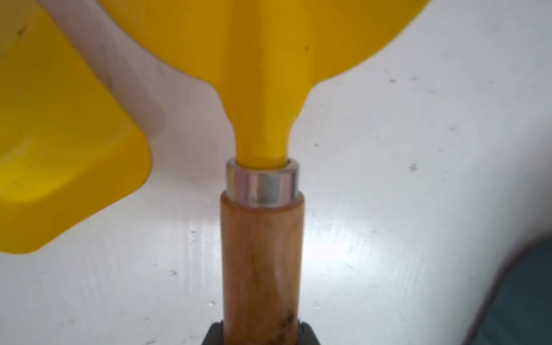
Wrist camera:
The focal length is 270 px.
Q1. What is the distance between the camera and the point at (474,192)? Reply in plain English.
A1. The camera sees the point at (474,192) at a depth of 155 millimetres.

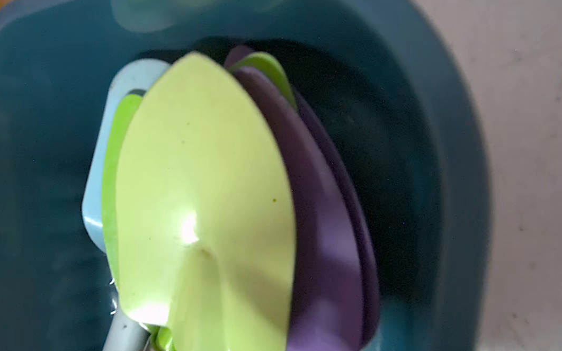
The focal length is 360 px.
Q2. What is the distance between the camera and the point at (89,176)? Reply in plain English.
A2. The camera sees the point at (89,176) at a depth of 149 millimetres.

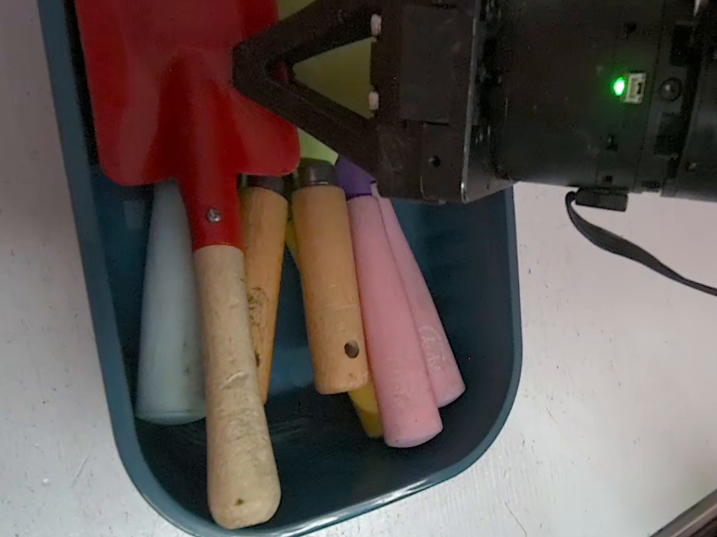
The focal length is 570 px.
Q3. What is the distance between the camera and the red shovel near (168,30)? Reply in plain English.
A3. The camera sees the red shovel near (168,30) at a depth of 220 millimetres.

